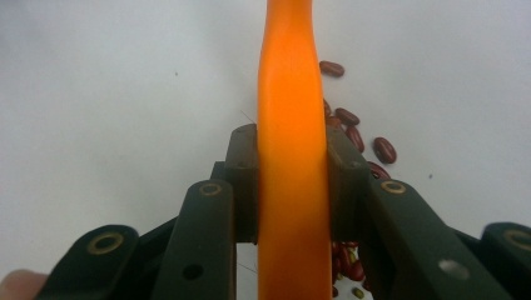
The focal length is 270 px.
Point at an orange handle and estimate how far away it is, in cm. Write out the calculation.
Location: (293, 221)
Opposite edges: (258, 150), (324, 150)
Size in pixels = 324 - 258 = 66 px
Physical size ~ 2.1 cm
Depth = focal length * physical size / size in pixels = 270 * 2.1 / 66 = 8.6 cm
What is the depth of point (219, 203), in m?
0.07
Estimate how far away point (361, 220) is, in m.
0.08
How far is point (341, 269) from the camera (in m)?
0.14
